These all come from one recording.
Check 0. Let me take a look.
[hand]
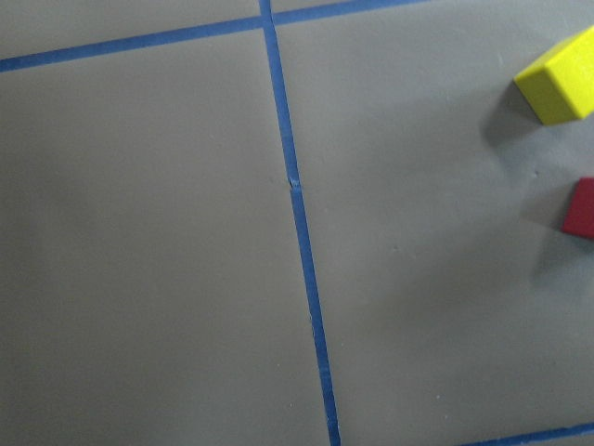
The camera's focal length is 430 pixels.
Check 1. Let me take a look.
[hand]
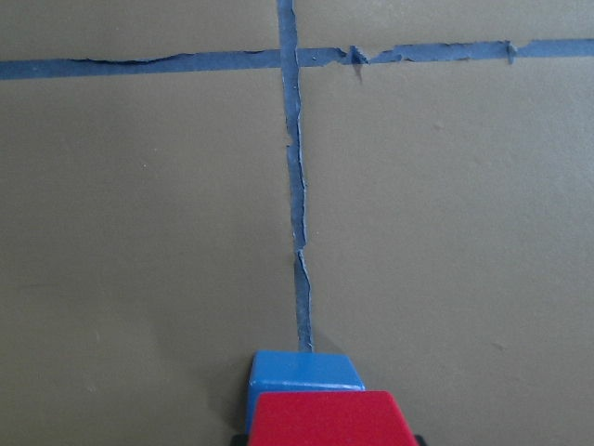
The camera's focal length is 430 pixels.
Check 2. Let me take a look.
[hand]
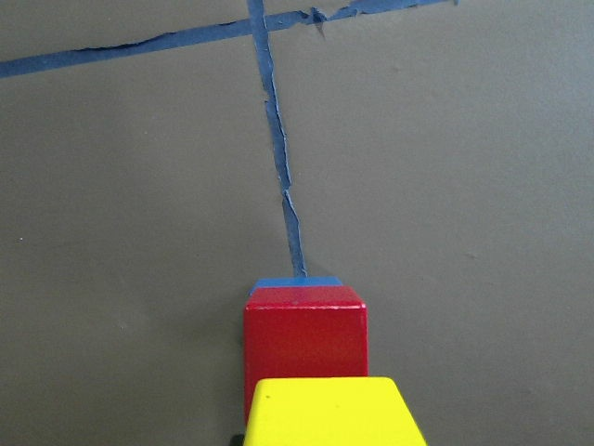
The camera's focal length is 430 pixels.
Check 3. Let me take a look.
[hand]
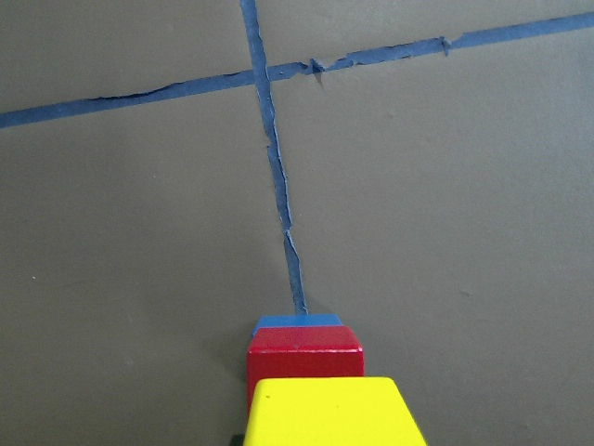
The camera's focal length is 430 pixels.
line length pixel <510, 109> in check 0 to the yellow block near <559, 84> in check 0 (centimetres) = 4.9
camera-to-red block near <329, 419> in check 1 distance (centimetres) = 14.1
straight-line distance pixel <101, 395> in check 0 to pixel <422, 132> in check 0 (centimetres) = 36.1
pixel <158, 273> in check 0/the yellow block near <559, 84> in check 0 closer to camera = yellow block near <559, 84> in check 0
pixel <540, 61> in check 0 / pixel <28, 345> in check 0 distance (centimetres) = 48.7
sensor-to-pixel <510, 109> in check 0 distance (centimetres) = 36.2
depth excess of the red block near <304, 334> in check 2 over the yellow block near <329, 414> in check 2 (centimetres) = 3.5
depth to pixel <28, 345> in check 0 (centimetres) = 37.6
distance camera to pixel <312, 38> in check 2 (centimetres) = 27.0
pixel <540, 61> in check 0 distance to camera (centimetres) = 33.8
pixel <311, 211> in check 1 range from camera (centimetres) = 23.5
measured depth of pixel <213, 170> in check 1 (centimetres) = 23.3
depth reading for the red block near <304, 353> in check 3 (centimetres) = 18.2
